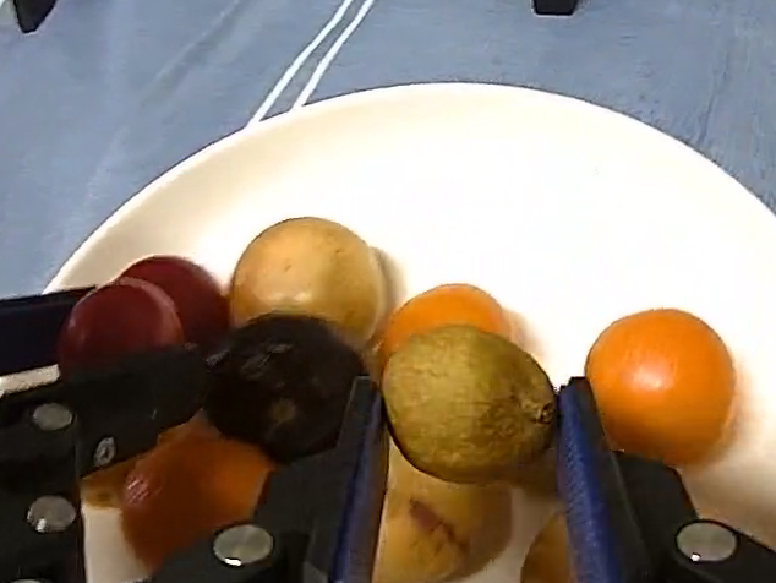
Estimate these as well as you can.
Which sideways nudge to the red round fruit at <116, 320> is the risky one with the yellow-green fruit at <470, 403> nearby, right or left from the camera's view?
Right.
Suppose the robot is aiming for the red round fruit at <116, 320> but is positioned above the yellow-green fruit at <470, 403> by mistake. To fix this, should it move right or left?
Left.
